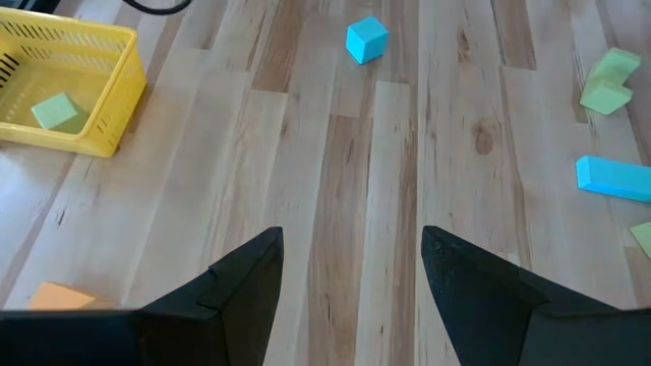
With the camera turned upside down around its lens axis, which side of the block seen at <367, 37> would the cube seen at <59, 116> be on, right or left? right
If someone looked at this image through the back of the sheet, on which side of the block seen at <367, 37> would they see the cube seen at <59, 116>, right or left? right
